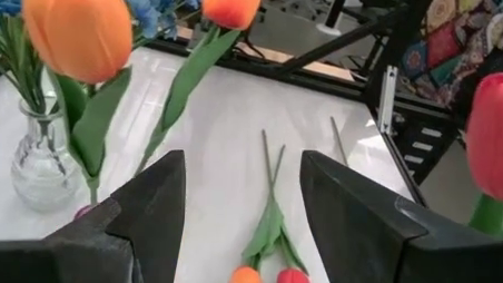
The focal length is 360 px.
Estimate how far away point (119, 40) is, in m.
0.119
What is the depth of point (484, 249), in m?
0.044
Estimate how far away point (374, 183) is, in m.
0.082
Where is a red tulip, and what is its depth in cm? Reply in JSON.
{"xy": [292, 281], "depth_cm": 38.5}
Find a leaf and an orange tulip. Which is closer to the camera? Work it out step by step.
Leaf: at (89, 130), depth ≈ 16.4 cm
Orange tulip: at (75, 9), depth ≈ 10.3 cm
Depths: 10.3 < 16.4
Closer: orange tulip
